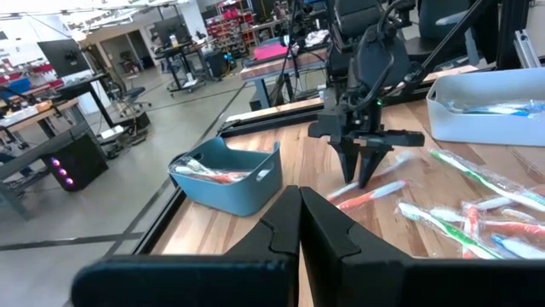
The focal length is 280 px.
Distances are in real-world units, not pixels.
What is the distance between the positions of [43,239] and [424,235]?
3.019 m

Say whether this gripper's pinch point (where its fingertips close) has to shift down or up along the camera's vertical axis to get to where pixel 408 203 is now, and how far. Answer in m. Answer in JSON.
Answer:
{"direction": "down", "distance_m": 0.045}

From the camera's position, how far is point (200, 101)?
5.074 meters

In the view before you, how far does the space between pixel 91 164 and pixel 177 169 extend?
3.361 metres

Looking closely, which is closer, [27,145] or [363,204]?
[363,204]

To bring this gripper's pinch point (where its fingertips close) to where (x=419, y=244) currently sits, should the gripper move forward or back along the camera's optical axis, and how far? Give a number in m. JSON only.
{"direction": "forward", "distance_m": 0.221}

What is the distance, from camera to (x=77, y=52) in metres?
3.670

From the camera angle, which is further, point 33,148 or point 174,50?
point 174,50

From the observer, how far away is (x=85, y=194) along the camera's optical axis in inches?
115.52

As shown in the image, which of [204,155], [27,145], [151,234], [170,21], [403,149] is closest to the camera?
[151,234]

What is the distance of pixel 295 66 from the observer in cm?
171.9

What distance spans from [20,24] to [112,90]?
55.87 inches

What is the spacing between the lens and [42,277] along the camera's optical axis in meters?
1.883

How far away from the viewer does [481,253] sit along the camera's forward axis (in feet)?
0.868

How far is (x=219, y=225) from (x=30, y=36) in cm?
537.2

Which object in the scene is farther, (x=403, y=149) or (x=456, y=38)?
(x=456, y=38)

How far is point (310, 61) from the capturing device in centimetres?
171.9

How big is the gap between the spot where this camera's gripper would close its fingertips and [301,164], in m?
0.464

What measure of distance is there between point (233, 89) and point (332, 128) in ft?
15.716

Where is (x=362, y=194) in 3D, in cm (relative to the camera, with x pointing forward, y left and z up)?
(43.5, -13.9, -6.2)

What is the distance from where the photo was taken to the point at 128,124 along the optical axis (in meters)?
4.237

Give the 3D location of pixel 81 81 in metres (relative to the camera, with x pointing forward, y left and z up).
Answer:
(3.518, 2.487, 0.956)

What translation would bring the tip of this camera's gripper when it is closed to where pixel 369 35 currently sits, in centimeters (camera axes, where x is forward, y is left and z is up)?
(22.7, -10.7, 16.7)

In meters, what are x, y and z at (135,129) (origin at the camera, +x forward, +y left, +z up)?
(4.214, 2.125, 0.407)

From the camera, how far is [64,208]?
2.778 meters

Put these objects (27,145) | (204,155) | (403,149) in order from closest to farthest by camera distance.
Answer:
(403,149) < (204,155) < (27,145)

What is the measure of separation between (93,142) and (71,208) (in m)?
0.895
